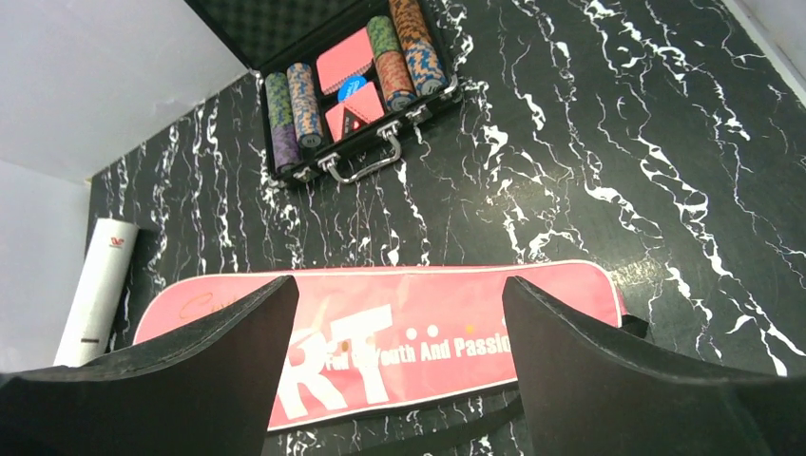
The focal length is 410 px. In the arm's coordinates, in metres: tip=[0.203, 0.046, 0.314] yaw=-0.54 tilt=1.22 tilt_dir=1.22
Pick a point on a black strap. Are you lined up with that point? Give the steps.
Black strap: at (446, 439)
Where the gripper would land if it went straight down: (540, 336)
Offset right in the image ≈ -0.104 m
Offset up in the image ≈ -0.101 m
Image right, in the arm's axes = (cos(yaw), sin(yaw)) = (cos(-0.54), sin(-0.54)) = (0.858, -0.514)
Image up, in the arm's axes = (-sin(yaw), cos(yaw)) = (0.514, 0.858)
Move = offset right * image right + offset up * image up = -0.104 * (0.858, -0.514) + (-0.101) * (0.514, 0.858) = (-0.141, -0.033) m
New position = tip + move = (0.203, 0.046) + (-0.141, -0.033) = (0.062, 0.013) m
Distance to move = sqrt((-0.141)^2 + (-0.033)^2) = 0.145 m
Lined up (within 0.02 m)? 0.145 >= 0.02, so no
